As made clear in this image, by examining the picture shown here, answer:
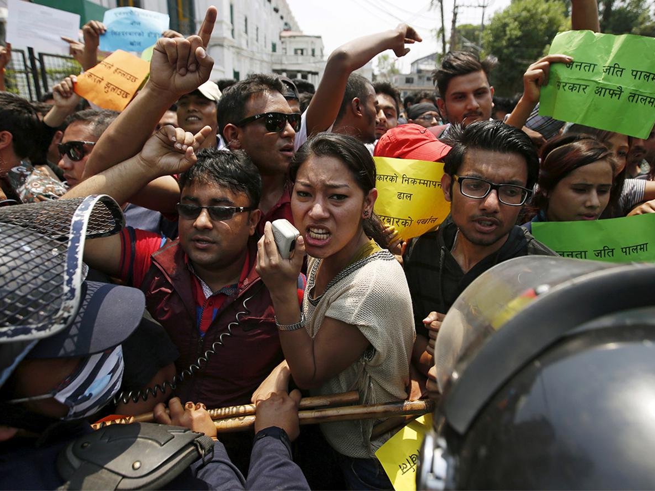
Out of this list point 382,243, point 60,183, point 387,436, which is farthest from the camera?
point 60,183

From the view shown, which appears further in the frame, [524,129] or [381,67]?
[381,67]

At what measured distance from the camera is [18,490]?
100 cm

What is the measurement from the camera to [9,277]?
3.07 feet

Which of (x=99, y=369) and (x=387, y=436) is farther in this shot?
(x=387, y=436)

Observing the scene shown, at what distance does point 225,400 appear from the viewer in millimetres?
1887

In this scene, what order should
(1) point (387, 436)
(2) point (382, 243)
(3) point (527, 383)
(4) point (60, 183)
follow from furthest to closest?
(4) point (60, 183) > (2) point (382, 243) > (1) point (387, 436) > (3) point (527, 383)

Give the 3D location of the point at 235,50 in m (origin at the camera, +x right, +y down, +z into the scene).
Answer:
(-7.44, -15.82, 33.62)

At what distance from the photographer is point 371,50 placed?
2.69m

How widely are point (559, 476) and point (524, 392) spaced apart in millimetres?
103

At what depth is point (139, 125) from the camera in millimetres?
2067

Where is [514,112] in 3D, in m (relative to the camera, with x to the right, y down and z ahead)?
(1.15, -0.82, 2.56)

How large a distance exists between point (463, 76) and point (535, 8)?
34360 millimetres

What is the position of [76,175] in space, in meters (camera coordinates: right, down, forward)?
(-1.84, -0.51, 3.04)

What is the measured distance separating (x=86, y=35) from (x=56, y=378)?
3.85 m

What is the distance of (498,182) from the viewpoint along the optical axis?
6.31 ft

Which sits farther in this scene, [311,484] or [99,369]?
[311,484]

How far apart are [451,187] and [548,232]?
0.65 metres

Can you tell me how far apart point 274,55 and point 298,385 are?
58223 millimetres

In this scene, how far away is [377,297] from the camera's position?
1.64 meters

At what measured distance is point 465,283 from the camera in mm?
1953

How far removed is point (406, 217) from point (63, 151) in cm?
252

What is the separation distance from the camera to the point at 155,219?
2.75 metres
